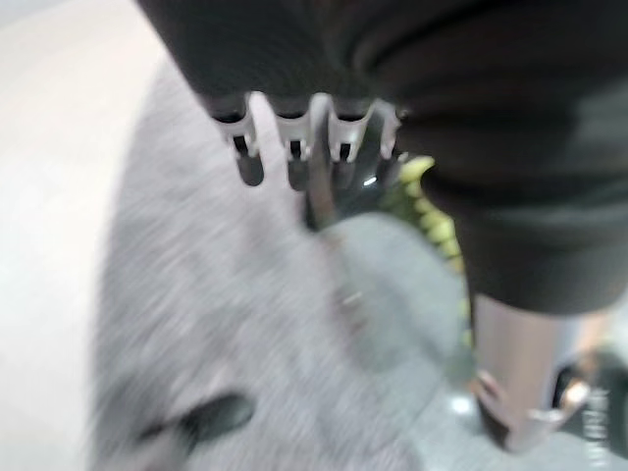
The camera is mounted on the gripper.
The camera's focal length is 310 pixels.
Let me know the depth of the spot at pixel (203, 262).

I'd say 64.4 centimetres.

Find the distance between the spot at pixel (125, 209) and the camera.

About 63.4 centimetres.

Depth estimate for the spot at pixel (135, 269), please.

Estimated at 60.7 centimetres.

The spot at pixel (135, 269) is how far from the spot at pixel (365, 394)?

roughly 53.1 centimetres

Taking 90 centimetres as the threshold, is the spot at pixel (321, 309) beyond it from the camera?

No.

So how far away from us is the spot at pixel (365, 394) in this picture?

The camera is 65.0 centimetres from the spot at pixel (365, 394).

